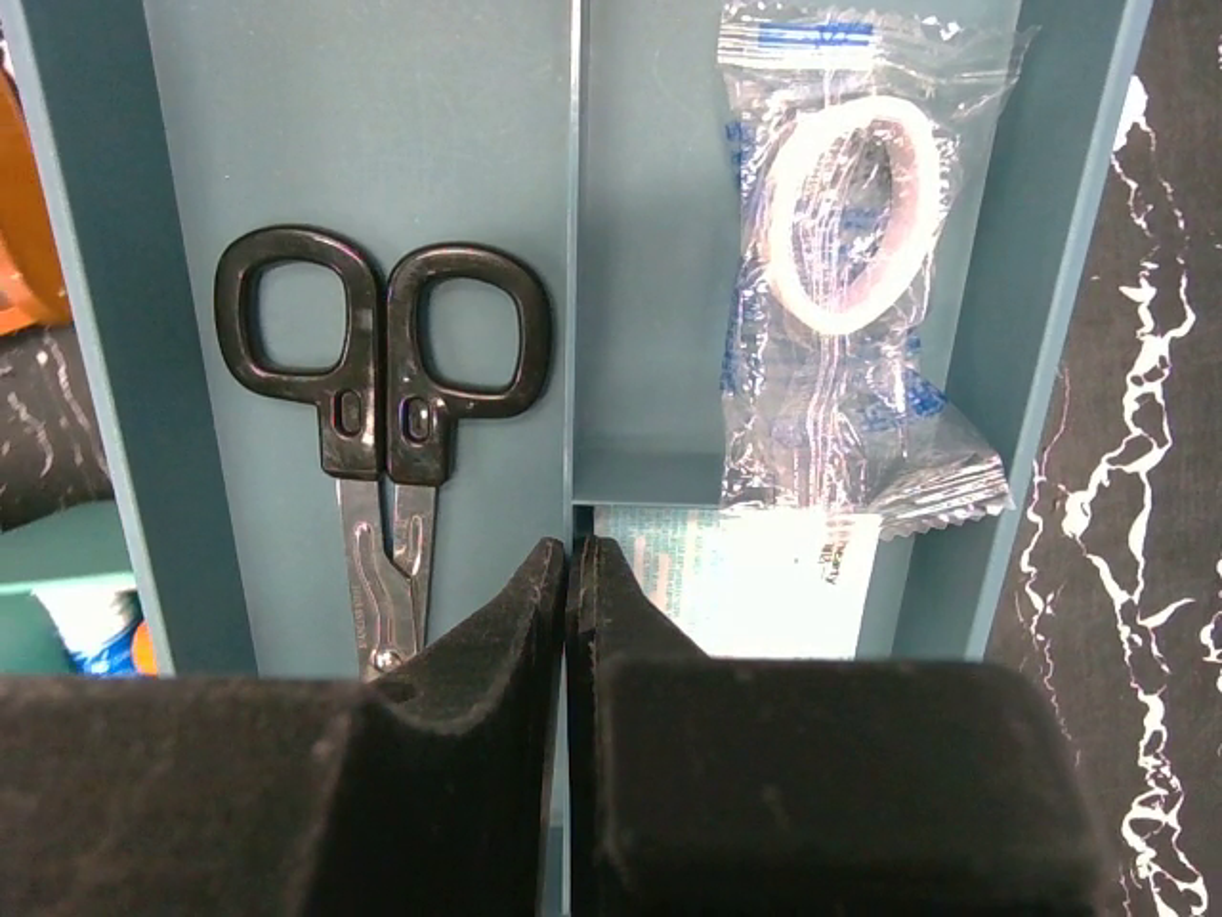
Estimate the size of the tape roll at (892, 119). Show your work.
Real size ≈ 3.6 cm
Edges: (854, 100), (854, 331)
Size in the image = 331 - 100 = 231 px
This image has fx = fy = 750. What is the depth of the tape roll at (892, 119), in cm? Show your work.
Distance from the camera = focal length * real size / size in the image = 750 * 3.6 / 231 = 11.7 cm
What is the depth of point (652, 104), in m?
0.124
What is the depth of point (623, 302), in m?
0.137
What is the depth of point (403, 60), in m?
0.124
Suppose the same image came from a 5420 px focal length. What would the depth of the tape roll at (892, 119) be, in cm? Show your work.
Distance from the camera = focal length * real size / size in the image = 5420 * 3.6 / 231 = 84.5 cm
